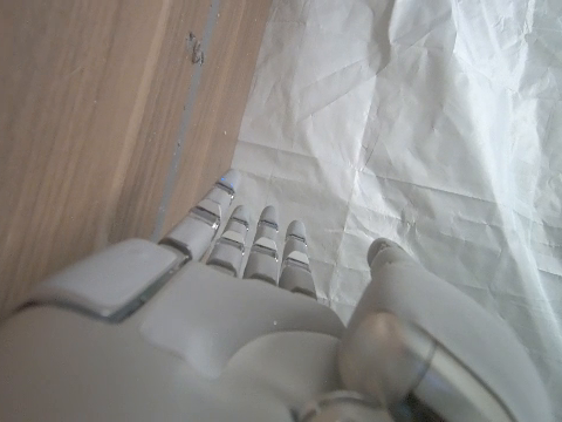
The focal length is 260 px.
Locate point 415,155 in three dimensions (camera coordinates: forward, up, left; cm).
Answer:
(52.5, 10.2, -26.8)

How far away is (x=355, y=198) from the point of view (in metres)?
0.53

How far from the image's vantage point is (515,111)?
563 mm

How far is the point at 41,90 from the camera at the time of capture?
0.11 meters

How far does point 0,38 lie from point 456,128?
61.3cm

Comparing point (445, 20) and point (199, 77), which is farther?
point (445, 20)

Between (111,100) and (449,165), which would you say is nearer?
(111,100)

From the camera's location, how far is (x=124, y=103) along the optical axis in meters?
0.17

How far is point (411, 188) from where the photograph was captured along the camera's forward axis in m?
0.53

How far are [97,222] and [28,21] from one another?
10.0cm

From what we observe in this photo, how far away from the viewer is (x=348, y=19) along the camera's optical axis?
0.55 meters

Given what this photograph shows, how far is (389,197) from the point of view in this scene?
53.4cm

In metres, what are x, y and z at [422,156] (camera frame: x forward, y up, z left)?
(0.523, 0.099, -0.281)

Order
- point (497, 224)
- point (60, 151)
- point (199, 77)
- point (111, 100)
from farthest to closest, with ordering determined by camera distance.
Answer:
point (497, 224), point (199, 77), point (111, 100), point (60, 151)

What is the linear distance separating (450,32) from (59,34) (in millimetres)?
642

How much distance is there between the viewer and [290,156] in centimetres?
53.1

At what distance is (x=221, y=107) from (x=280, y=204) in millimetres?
217

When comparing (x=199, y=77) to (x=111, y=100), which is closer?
(x=111, y=100)

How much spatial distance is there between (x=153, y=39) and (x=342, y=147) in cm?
41.0

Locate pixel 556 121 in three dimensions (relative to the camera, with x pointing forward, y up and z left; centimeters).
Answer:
(55.7, 17.3, -58.1)

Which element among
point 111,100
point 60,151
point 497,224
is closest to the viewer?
point 60,151

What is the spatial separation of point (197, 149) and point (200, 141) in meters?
0.01

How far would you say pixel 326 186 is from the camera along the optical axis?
1.725 feet
